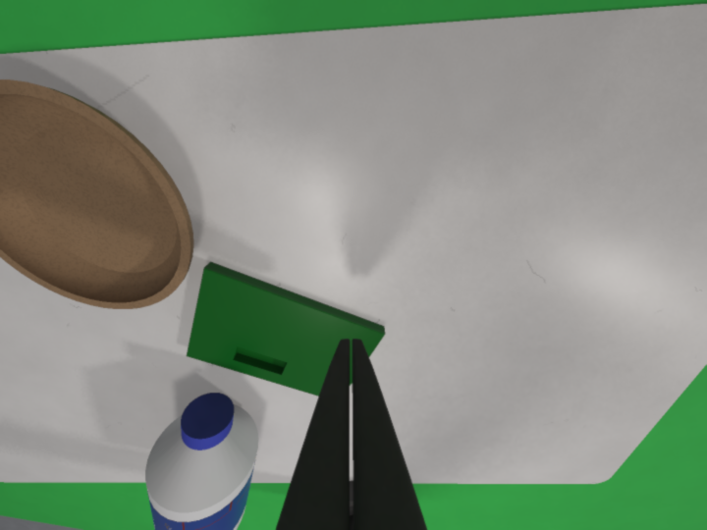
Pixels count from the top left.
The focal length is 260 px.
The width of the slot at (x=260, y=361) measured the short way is 1.4 cm.
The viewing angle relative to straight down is 28°.
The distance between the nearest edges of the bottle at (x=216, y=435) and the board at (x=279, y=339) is 1.5 cm.
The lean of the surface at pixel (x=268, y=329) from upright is 90°.
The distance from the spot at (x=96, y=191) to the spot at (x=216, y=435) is 15.1 cm.
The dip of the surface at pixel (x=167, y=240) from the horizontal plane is 0°.
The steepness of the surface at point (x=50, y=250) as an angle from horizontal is 41°.
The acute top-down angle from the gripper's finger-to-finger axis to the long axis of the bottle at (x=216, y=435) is 74°.
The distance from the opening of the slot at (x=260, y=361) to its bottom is 0.7 cm.
